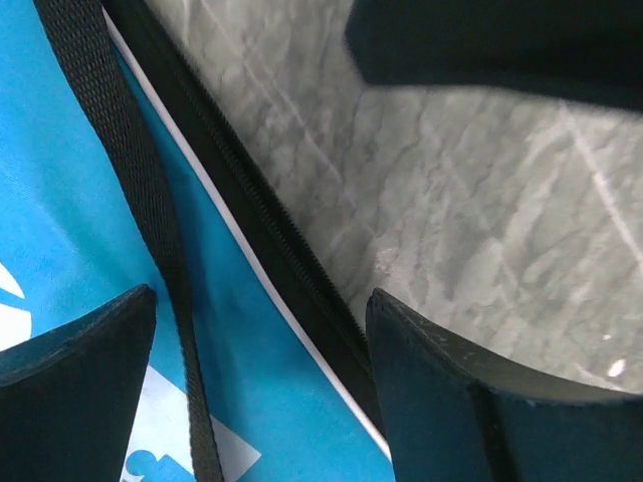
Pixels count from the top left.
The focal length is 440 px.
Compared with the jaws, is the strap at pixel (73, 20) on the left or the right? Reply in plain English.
The side of the gripper that the strap at pixel (73, 20) is on is the left.
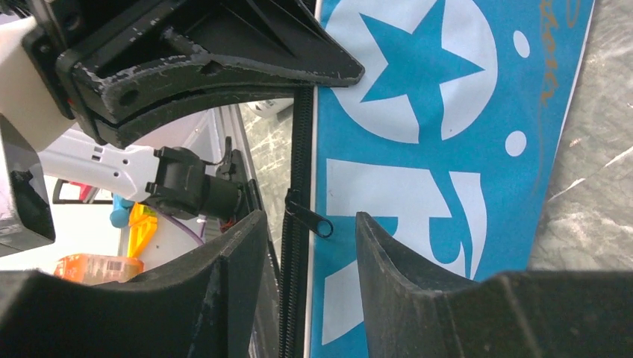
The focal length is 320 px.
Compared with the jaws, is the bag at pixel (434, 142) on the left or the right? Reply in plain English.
The side of the gripper that the bag at pixel (434, 142) is on is the right.
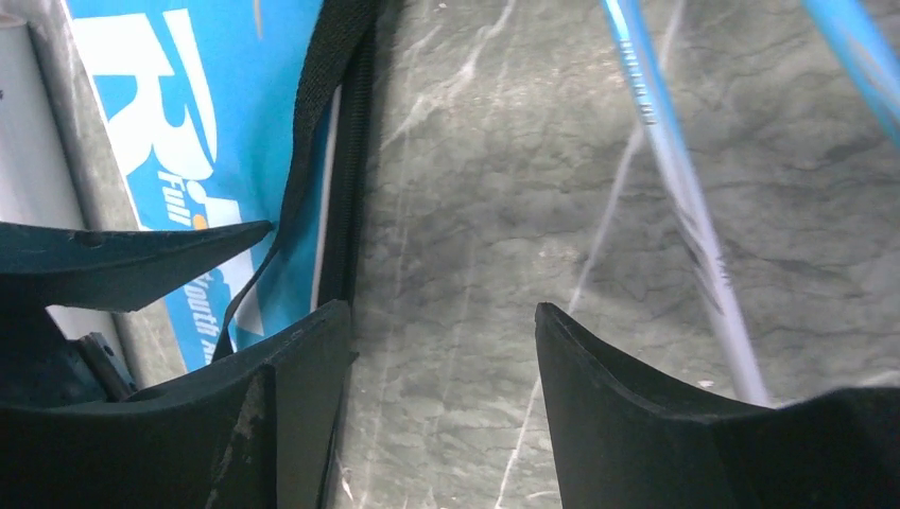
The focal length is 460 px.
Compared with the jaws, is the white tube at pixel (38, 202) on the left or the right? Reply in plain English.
The side of the gripper that the white tube at pixel (38, 202) is on is the left.
